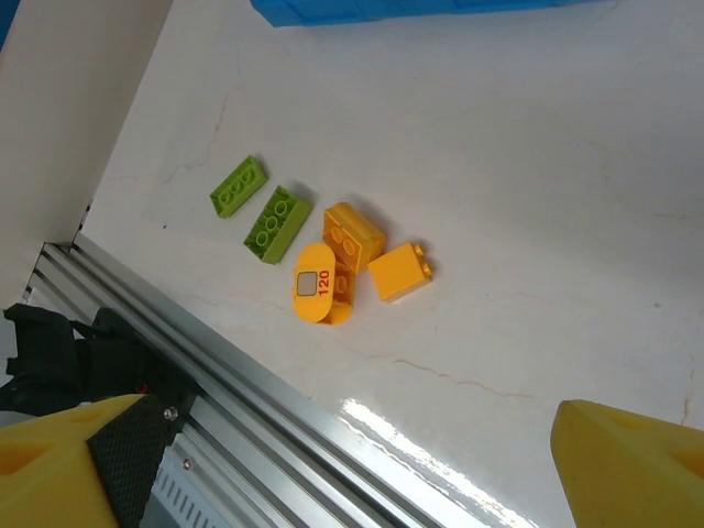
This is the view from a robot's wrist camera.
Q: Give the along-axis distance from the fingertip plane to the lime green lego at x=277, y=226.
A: 288 mm
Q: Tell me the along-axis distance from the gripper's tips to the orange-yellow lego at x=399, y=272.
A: 211 mm
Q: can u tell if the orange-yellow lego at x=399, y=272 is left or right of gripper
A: Right
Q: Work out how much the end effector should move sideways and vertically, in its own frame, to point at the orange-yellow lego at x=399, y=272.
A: Right 33 mm, then down 75 mm
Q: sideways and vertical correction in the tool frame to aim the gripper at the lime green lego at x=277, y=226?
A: Left 68 mm, then down 70 mm
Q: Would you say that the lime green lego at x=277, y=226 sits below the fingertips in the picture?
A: No
